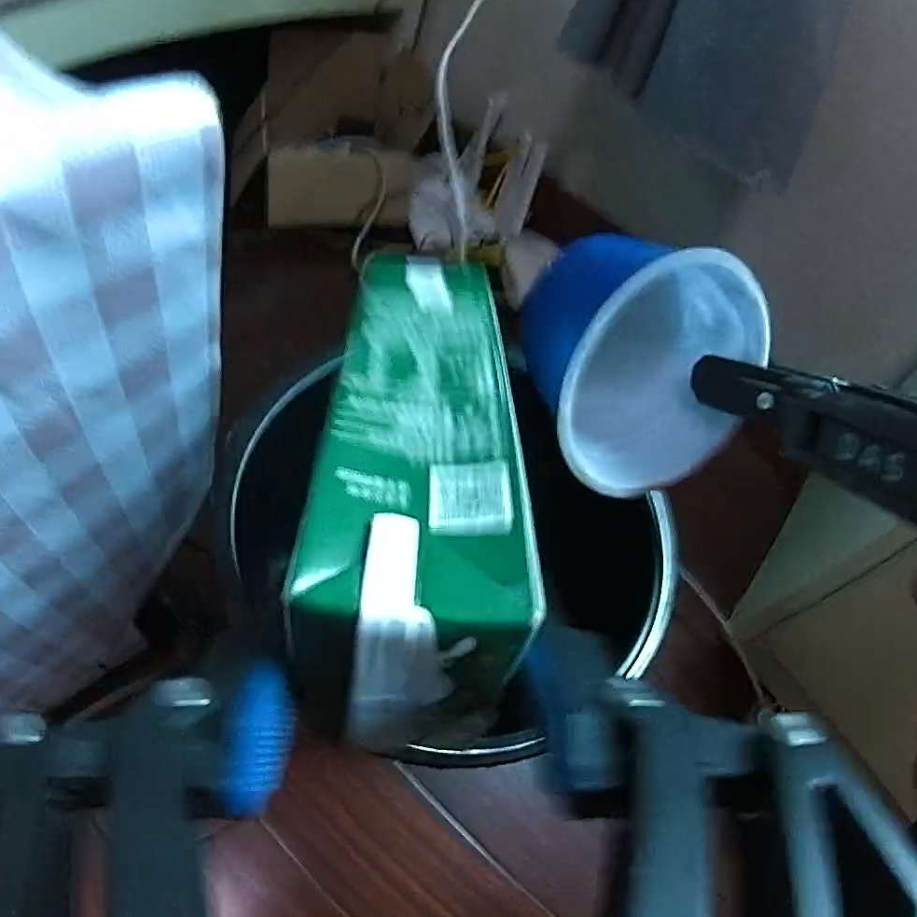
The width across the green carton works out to 3.9 centimetres.
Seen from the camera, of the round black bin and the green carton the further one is the round black bin.
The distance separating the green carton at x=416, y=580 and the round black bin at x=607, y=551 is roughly 27.3 centimetres.
